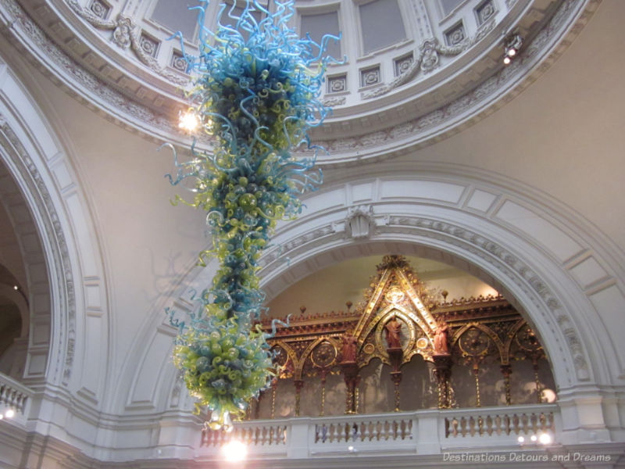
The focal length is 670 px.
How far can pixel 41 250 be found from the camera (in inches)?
417

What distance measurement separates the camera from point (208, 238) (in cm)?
1264

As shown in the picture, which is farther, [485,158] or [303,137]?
[485,158]

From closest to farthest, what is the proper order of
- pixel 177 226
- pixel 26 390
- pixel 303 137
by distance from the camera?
pixel 303 137 → pixel 26 390 → pixel 177 226

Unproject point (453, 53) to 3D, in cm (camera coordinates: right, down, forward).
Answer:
(247, -317, 1164)

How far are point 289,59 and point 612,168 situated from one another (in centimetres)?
617

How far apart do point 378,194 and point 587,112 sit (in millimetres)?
3890

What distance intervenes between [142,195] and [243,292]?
727 cm

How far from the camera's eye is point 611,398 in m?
9.12

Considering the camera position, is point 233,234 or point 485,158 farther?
point 485,158

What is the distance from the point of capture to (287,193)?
5.99 meters

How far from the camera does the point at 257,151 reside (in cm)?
585

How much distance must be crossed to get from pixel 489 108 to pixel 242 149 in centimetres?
636

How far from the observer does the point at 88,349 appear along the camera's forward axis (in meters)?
11.1

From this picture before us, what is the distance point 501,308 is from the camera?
497 inches

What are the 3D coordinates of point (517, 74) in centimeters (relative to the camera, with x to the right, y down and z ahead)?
(320, -249, 1037)

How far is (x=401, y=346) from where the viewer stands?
1283cm

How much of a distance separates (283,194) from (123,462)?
22.6ft

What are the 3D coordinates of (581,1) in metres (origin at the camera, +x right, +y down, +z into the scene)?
(3.63, -3.14, 8.98)

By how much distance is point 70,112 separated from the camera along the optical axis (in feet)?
35.6

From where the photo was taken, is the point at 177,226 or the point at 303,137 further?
the point at 177,226

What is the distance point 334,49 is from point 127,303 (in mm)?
6506

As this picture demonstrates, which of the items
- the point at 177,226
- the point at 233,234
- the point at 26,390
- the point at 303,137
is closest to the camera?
the point at 233,234
